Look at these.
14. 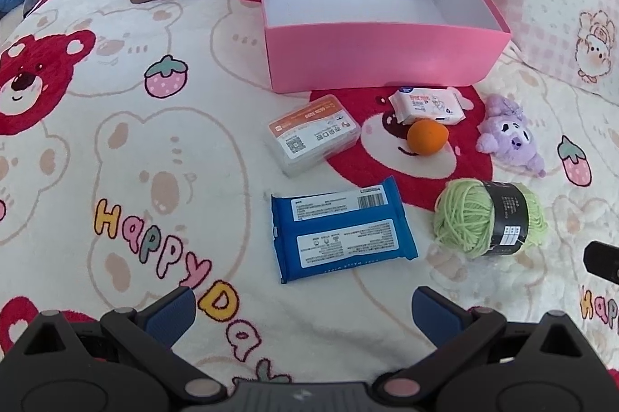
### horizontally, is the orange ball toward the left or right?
right

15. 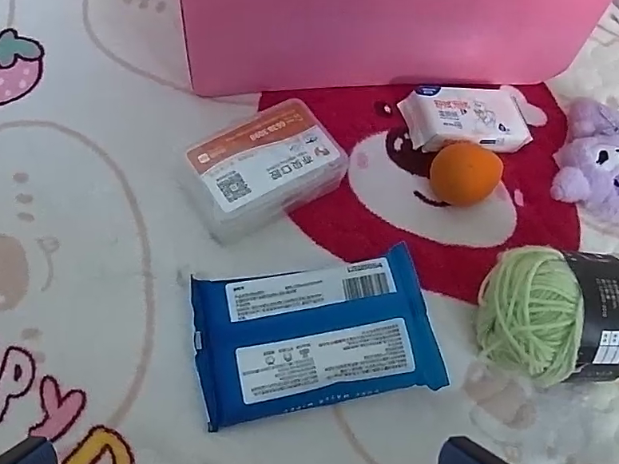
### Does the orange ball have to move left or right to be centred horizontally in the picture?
left

